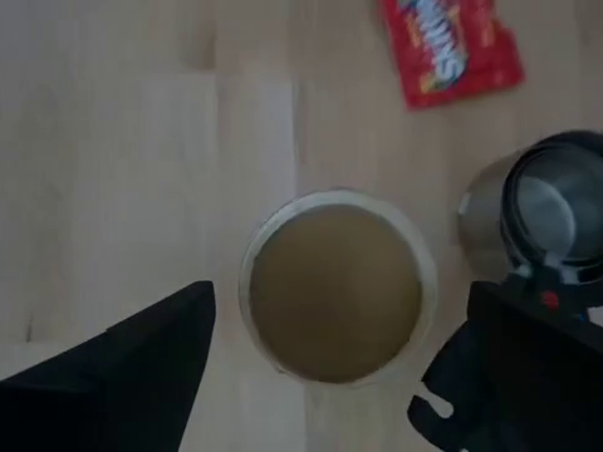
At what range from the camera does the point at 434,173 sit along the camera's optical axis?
238 mm

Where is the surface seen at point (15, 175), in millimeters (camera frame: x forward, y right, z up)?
(234, -164, 29)

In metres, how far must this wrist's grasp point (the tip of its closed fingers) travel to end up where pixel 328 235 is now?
0.021

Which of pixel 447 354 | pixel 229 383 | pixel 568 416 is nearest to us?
pixel 568 416

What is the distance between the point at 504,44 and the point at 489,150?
61 mm

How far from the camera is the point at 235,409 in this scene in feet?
0.742

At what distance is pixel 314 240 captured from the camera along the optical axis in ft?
0.402

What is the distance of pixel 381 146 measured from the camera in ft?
0.782

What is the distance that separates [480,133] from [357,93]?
0.076m

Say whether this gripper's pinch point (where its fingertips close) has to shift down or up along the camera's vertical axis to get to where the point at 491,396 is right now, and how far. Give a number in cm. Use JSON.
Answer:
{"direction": "down", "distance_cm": 4.8}

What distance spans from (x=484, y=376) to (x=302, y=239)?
10.1cm

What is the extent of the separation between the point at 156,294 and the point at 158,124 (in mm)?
97

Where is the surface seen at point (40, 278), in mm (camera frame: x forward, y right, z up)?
(230, -147, -29)

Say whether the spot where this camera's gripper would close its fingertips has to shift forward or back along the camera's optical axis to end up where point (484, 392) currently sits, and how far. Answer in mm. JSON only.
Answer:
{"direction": "forward", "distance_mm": 51}

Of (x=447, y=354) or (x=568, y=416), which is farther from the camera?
(x=447, y=354)

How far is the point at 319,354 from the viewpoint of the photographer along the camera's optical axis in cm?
12.1

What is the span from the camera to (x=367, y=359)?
4.74 inches

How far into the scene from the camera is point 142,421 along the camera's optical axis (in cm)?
6.9

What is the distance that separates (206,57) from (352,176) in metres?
0.111

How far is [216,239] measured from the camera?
233 millimetres

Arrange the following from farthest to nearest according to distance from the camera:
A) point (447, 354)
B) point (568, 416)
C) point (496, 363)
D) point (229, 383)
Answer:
point (229, 383) > point (447, 354) > point (496, 363) > point (568, 416)

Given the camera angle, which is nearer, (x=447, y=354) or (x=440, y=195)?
(x=447, y=354)

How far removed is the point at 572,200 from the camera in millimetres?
225

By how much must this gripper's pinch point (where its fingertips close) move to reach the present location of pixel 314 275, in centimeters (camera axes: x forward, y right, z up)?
(1.4, -0.7, 0.4)

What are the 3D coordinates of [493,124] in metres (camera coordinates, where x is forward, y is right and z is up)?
(0.241, 0.113, 0.060)

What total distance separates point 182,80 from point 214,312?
0.579 feet

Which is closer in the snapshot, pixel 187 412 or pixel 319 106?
pixel 187 412
